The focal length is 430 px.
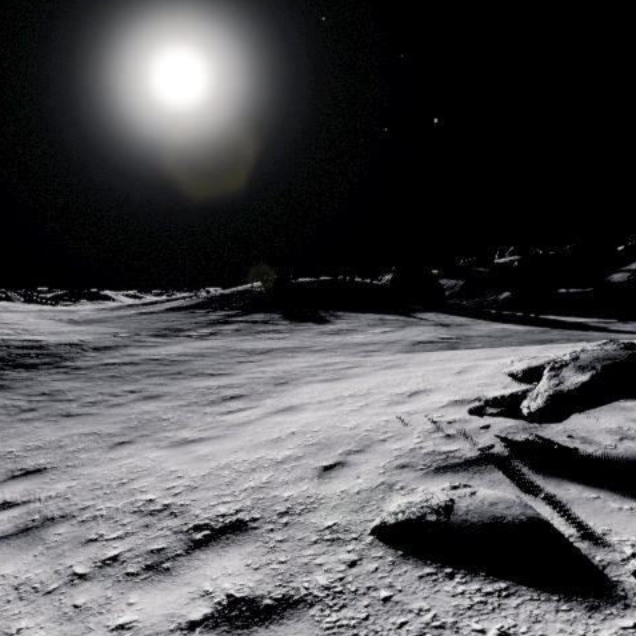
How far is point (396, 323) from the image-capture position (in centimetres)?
2212

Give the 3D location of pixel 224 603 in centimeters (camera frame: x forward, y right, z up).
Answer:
(250, -57, -175)

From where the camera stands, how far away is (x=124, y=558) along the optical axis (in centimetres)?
320

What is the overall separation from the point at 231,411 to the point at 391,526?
5593 millimetres

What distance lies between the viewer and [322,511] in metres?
3.46

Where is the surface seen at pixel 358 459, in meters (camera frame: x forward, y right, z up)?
(4.43, 0.40, -1.49)

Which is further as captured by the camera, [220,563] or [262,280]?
[262,280]

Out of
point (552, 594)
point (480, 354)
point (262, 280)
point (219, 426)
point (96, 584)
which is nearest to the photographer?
point (552, 594)

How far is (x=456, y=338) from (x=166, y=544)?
45.7ft

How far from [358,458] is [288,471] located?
740 millimetres

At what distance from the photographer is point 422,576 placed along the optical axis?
2.51 metres

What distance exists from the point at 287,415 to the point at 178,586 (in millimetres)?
4152

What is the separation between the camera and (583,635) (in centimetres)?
197

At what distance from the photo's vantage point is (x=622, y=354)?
13.2ft

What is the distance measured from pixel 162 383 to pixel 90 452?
16.2ft

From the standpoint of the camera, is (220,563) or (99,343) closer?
(220,563)

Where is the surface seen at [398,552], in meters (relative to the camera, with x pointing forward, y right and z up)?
(2.77, 0.51, -1.53)

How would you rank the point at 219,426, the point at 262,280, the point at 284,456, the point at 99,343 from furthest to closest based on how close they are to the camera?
1. the point at 262,280
2. the point at 99,343
3. the point at 219,426
4. the point at 284,456

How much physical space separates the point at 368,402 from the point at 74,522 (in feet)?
14.0

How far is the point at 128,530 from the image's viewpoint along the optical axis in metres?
3.68

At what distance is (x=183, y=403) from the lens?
8.92 metres

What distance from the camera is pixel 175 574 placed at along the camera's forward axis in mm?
2883
